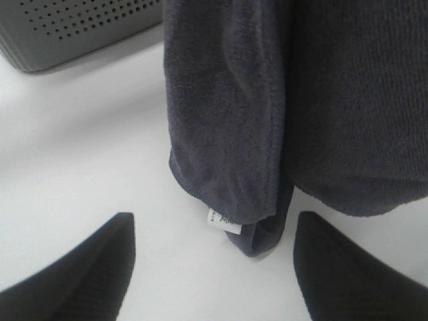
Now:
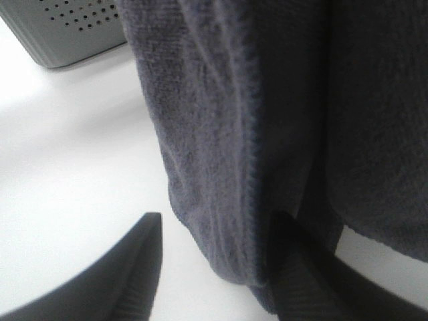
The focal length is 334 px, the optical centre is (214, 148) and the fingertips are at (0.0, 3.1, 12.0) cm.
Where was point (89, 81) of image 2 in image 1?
[68, 84]
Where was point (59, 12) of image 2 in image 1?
[42, 23]
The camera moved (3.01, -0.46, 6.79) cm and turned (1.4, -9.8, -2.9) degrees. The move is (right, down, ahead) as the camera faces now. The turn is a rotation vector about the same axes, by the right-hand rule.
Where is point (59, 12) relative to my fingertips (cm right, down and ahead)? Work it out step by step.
In image 1: (42, 23)
Lens distortion: small
Without the rotation = (42, 23) rotated by (-1.4, 9.8, 2.9) degrees = (116, 34)
Parallax in x = 116 - 59 = 57 px
Pixels from centre = 116 - 214 = -98 px
Depth = (focal length * move right - pixels from centre * move ahead) / parallax = (334 * 3.01 - (-98) * 6.79) / 57 = (1005.34 - (-665.42)) / 57 = 1670.76 / 57 = 29.3 cm
Right of the camera ~ -13.4 cm
Down from the camera ~ -11.8 cm
Offset = (right, down, depth) - fingertips = (-13.4, -11.8, 29.3) - (0.0, 3.1, 12.0) = (-13.4, -14.9, 17.3) cm
Between the fingers? no
